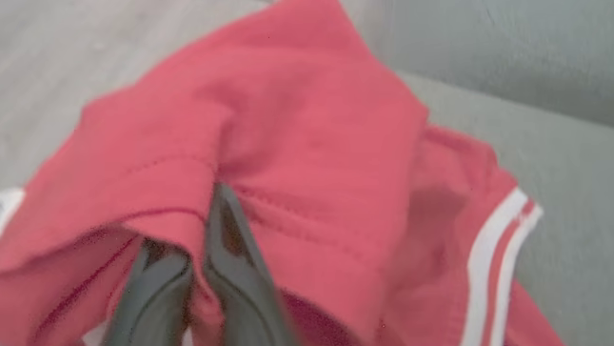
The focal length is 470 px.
**Question:** Can you tell how far the spot at pixel (437, 250) is from the camera? Tell me briefly.
**Answer:** The spot at pixel (437, 250) sits about 0.183 m away.

**Question:** How much distance separates the camera from the red garment at (310, 110)? Tell me briefly.
**Answer:** About 0.143 m from the camera.

**Question:** Going by depth from the camera, is the spot at pixel (273, 53) the nearer one relative to the spot at pixel (552, 223)? Write 1 for yes and 0 for no.
**Answer:** 1

**Question:** Find the real distance, not the image one, between the spot at pixel (437, 250) and the red garment at (310, 110). Tell me briefly.
**Answer:** It's about 0.076 m.

**Question:** Need depth of the spot at pixel (409, 315) from the camera. Tell me briefly.
**Answer:** About 0.162 m from the camera.

